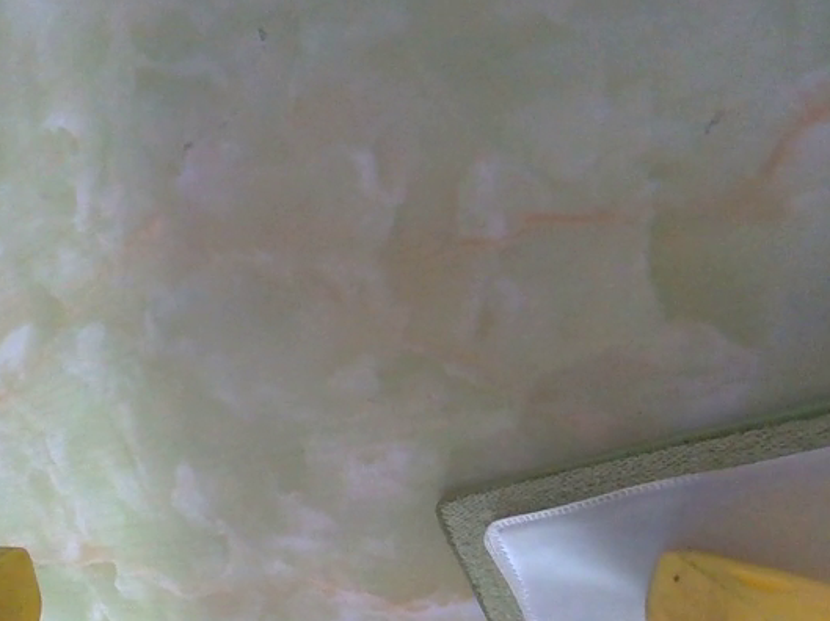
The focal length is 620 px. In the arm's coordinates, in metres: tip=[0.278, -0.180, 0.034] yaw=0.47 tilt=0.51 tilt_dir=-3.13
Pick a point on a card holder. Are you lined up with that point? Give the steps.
Card holder: pixel (617, 563)
Going straight down, the gripper lands at: (395, 482)
Offset right in the image ≈ 0.039 m
Offset up in the image ≈ -0.005 m
Image right, in the arm's axes = (cos(yaw), sin(yaw)) = (cos(0.47), sin(0.47)) = (0.892, 0.453)
Image up, in the arm's axes = (-sin(yaw), cos(yaw)) = (-0.453, 0.892)
Move = offset right × image right + offset up × image up = 0.039 × (0.892, 0.453) + (-0.005) × (-0.453, 0.892) = (0.037, 0.013) m
Target = tip + move = (0.278, -0.180) + (0.037, 0.013) = (0.315, -0.167) m
Length of the move = √(0.037² + 0.013²) = 0.039 m
Lined up (within 0.02 m)? 0.039 ≥ 0.02, so no
